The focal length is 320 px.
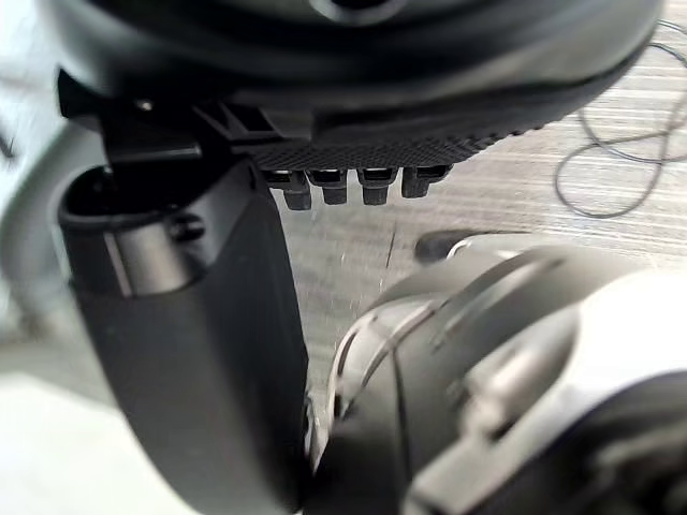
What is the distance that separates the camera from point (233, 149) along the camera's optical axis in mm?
60

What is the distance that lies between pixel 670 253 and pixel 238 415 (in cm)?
67.2

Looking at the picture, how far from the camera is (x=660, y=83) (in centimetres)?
50.5

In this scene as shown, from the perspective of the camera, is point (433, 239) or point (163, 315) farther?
point (433, 239)

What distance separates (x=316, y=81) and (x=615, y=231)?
2.052ft

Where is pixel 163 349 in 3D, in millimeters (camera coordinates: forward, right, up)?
(48, -27, -13)

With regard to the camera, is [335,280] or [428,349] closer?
[428,349]

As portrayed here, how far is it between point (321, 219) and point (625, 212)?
1.623 ft

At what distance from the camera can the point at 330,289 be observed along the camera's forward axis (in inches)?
23.73

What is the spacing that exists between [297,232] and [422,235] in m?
0.232

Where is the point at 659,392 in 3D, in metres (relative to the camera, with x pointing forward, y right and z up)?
(0.061, 0.058, -0.025)

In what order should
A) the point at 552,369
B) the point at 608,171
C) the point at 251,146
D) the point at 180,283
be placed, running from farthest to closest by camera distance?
the point at 608,171 → the point at 552,369 → the point at 251,146 → the point at 180,283

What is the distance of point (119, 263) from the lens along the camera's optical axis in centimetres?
4.2

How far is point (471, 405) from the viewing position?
0.308 ft

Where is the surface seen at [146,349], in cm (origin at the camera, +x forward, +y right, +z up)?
(4.8, -3.0, -1.3)

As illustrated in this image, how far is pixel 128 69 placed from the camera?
47 millimetres

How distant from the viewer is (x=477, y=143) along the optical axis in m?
0.072

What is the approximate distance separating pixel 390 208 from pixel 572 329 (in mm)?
463

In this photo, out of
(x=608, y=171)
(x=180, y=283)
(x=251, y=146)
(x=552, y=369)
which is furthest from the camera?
(x=608, y=171)

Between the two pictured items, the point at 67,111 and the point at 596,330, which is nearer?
the point at 67,111

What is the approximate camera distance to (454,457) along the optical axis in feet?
0.254

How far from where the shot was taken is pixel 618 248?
50.8 centimetres
